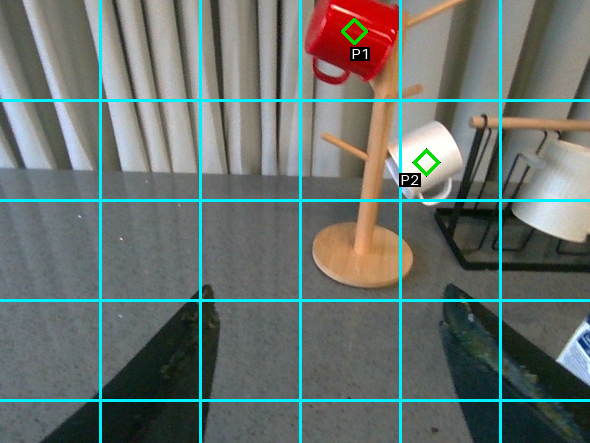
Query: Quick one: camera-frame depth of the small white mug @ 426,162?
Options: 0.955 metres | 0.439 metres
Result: 0.439 metres
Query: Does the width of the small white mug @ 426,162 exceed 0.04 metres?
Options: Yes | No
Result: Yes
